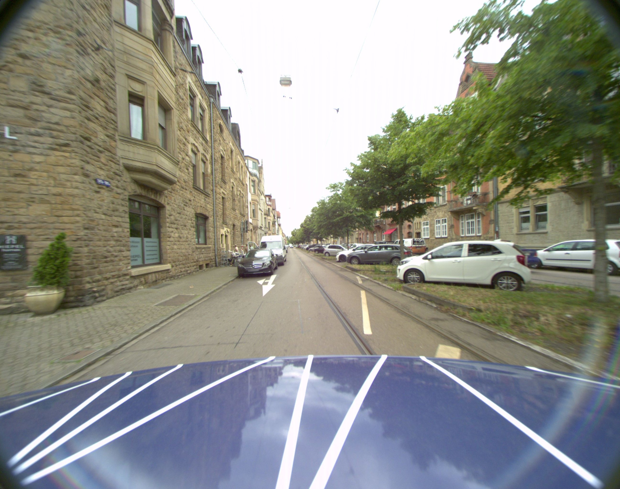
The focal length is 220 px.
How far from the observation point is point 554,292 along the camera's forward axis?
6239 millimetres

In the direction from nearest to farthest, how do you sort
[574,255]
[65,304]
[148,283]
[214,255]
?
[65,304]
[148,283]
[574,255]
[214,255]

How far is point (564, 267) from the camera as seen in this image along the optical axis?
32.8 feet

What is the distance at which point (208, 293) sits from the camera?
26.2ft

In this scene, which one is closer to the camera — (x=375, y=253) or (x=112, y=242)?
(x=112, y=242)

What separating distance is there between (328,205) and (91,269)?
52.9 feet

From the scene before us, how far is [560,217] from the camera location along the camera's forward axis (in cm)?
1342

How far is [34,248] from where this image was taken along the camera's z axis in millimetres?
5151

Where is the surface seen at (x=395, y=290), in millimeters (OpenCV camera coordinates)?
(2730, 1421, 7046)

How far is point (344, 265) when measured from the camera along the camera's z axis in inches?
617

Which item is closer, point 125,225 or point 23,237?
point 23,237

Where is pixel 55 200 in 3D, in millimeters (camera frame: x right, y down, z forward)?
(-6244, -1132, 5314)

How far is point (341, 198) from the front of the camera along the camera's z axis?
62.7 ft

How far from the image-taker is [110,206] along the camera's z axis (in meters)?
6.53

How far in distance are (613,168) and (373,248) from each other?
9.80 metres

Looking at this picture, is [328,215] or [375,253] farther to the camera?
[328,215]

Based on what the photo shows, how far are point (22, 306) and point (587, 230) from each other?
76.9 ft

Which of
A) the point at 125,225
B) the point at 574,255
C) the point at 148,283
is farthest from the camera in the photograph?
the point at 574,255

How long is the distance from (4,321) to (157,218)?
17.3 feet

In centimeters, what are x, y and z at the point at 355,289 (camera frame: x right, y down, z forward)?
(166, 157, 810)

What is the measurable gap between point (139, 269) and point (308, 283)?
648cm

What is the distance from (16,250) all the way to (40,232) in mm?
552

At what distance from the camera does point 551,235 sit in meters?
13.9
